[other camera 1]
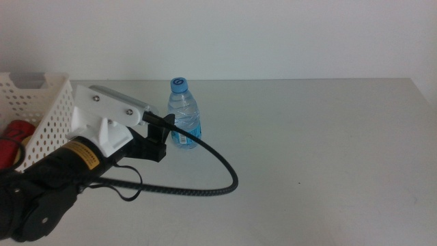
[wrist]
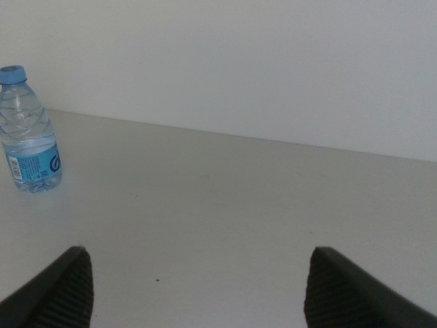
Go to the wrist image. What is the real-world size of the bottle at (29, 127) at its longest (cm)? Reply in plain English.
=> It's about 16.6 centimeters long.
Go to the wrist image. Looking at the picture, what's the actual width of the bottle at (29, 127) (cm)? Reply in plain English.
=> Approximately 6.4 centimeters.
